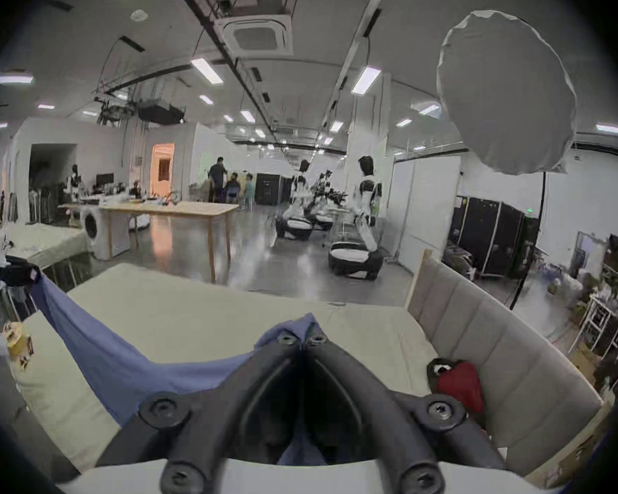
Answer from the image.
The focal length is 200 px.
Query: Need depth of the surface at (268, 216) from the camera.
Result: approximately 5.95 metres
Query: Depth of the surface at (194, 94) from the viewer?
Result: approximately 5.86 metres
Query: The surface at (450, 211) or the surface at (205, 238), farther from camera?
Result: the surface at (205, 238)
